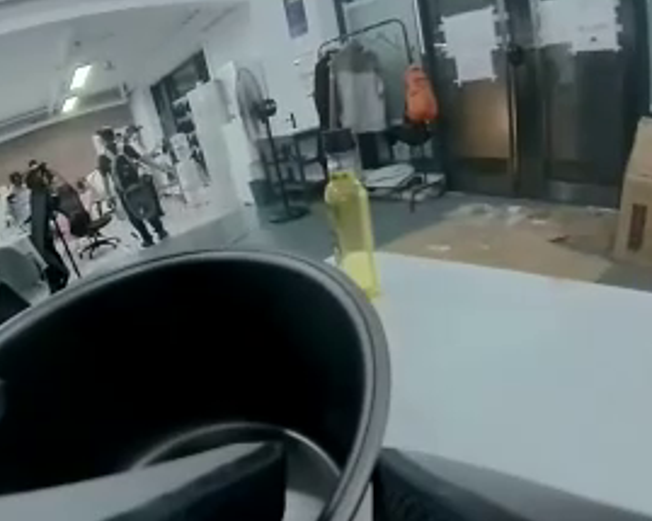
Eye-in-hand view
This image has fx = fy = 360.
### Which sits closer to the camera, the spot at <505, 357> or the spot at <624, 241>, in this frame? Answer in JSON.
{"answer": "spot at <505, 357>"}

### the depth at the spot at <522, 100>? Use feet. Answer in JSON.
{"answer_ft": 7.9}

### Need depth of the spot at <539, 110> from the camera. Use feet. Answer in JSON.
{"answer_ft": 7.8}

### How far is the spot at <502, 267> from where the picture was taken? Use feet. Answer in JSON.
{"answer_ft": 6.1}

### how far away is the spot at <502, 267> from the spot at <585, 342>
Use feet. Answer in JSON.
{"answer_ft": 5.6}

